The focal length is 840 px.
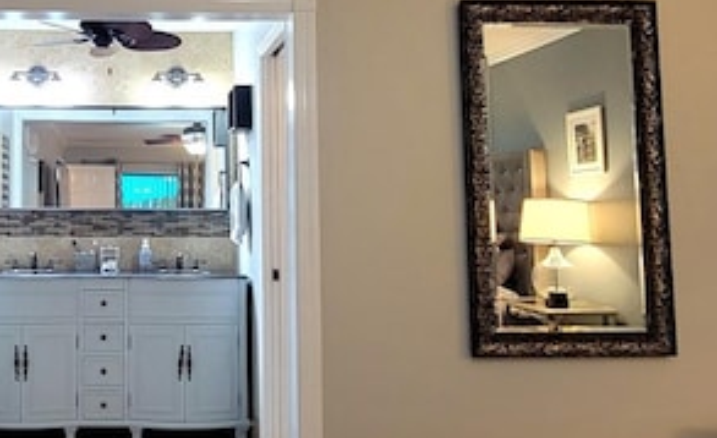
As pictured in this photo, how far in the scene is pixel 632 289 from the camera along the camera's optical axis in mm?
3522

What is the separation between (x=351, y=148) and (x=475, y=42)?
64cm

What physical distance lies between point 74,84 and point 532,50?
2.84 m

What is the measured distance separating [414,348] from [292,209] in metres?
0.70

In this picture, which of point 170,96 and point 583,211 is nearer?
point 583,211

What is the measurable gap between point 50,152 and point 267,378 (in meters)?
1.94

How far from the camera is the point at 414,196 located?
3353mm

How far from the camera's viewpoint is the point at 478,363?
3.40 metres

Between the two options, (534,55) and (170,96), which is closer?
(534,55)

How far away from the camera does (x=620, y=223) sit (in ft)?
11.5

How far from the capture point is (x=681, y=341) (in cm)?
356

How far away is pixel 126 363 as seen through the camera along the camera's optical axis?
442 centimetres

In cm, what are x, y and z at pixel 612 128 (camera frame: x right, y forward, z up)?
(98, 350, 37)

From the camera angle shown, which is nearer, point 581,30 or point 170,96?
point 581,30

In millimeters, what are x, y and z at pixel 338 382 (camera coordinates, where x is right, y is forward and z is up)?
(-89, 3300, -610)

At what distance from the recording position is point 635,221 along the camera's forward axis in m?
3.52

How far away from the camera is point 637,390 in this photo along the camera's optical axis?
353 cm

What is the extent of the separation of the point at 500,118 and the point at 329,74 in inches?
26.9

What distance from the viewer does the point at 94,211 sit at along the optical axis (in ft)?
16.2

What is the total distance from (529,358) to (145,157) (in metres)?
2.64

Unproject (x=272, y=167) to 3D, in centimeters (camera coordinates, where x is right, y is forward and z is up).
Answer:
(-43, 415, 26)
